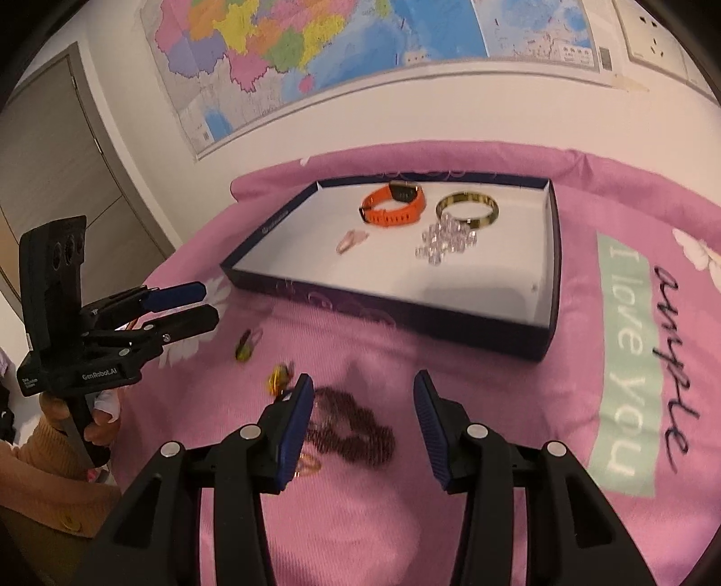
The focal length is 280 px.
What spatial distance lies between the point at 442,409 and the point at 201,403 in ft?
0.616

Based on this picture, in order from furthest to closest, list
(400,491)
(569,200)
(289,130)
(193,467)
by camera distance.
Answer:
(289,130), (569,200), (400,491), (193,467)

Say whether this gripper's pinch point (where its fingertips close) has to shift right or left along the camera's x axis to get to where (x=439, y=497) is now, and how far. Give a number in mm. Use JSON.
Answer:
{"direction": "right", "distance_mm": 35}

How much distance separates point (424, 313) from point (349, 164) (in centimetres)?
33.5

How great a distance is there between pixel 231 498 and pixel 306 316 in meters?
0.172

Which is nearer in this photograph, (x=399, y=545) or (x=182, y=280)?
(x=399, y=545)

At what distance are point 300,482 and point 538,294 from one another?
0.617 ft

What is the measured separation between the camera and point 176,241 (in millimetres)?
1208

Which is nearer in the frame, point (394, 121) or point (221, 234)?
point (394, 121)

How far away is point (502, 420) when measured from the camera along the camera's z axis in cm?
11.9

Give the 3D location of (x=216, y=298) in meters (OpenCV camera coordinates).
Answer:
(-0.164, -0.015, 0.281)

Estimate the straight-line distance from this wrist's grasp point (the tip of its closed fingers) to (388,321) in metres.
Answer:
0.057

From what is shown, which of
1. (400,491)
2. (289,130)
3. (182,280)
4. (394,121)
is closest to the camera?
(400,491)

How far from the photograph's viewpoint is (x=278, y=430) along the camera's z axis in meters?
0.079

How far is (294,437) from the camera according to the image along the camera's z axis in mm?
82

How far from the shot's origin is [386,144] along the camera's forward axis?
348 mm

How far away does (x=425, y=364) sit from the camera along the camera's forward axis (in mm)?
155

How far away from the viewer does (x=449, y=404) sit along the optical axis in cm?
9.2

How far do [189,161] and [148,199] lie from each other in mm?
659

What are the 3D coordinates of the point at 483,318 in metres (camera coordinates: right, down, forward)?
(0.060, 0.003, 0.128)

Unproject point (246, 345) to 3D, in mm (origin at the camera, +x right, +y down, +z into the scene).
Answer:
(-93, 27, 206)

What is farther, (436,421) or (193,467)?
(436,421)

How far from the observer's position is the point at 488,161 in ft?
0.898

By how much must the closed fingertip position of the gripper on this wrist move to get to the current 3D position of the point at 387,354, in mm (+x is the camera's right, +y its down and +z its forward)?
(14, -10, 39)

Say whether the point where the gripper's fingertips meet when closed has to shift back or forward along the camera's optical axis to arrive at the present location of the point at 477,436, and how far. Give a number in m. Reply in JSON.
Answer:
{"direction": "back", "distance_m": 0.058}

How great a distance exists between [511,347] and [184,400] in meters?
0.246

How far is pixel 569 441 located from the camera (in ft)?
0.314
